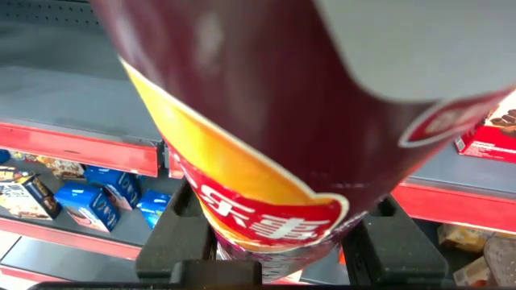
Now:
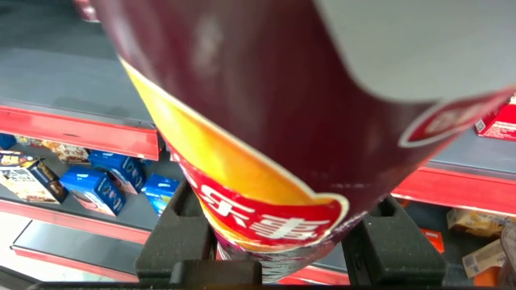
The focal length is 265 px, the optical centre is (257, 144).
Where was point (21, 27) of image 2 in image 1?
[25, 47]
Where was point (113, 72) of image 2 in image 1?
[115, 91]
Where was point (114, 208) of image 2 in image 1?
[108, 224]
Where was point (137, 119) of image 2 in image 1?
[137, 137]
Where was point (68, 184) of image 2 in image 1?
[62, 200]
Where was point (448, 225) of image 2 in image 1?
[439, 241]
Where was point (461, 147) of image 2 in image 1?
[444, 164]
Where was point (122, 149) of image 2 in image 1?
[120, 165]
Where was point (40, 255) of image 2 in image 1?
[27, 274]
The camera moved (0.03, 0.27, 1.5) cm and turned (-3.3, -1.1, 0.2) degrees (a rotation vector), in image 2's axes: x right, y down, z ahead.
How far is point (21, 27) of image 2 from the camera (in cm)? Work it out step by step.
In image 1: (25, 47)
Lens distortion: small
Corrected for the turn = (25, 47) rotated by (3.3, 1.1, -0.2) degrees = (28, 32)
Disparity in x = 28 - 21 = 7 px, too small to triangulate
Depth by eye ≈ 50.0 cm
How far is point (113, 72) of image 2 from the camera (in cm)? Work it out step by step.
In image 1: (115, 91)
Lens distortion: small
Corrected for the turn = (115, 91) rotated by (3.3, 1.1, -0.2) degrees = (119, 76)
Disparity in x = 119 - 113 = 6 px, too small to triangulate
Depth by eye ≈ 40.5 cm
